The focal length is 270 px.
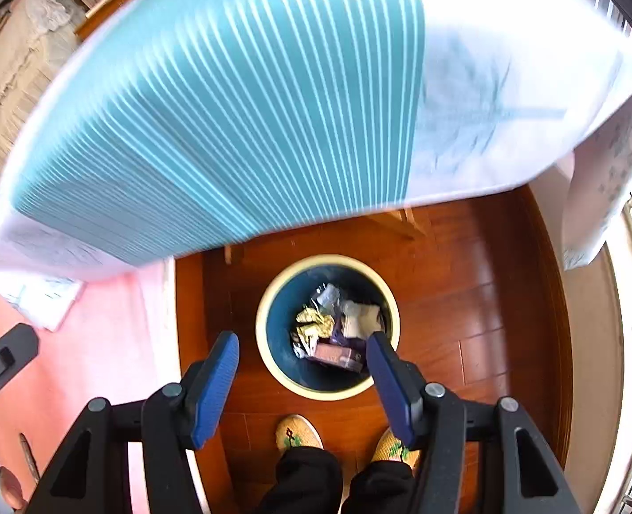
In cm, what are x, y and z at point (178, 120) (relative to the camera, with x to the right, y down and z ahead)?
(-5.0, -5.0, 8.1)

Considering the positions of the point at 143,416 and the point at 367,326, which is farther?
the point at 367,326

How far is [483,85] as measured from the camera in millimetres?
77

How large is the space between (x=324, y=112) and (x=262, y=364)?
681 millimetres

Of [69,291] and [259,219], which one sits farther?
[69,291]

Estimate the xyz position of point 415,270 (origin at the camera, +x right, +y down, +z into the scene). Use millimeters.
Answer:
(250, 32, 650)

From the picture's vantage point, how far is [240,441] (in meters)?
0.615

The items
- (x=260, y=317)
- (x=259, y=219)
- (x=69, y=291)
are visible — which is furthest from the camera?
(x=260, y=317)

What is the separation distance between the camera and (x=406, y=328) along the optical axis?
617mm

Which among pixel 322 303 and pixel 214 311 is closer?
pixel 322 303

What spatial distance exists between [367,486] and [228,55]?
63.1cm

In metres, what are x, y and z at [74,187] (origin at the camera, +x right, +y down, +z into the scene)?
(-0.120, -0.037, 0.092)

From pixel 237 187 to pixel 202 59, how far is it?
0.239 feet

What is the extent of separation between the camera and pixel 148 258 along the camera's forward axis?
19.2 cm

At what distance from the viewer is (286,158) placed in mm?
115

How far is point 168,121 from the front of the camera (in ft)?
0.263

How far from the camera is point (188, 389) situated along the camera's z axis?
0.077 metres

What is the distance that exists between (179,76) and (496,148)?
150 millimetres

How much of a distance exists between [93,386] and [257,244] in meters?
0.566

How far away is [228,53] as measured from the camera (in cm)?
6.2

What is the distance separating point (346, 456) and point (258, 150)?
0.729 metres

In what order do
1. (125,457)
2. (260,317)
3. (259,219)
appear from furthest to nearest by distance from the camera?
(260,317) > (259,219) > (125,457)

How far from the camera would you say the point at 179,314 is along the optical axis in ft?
1.580
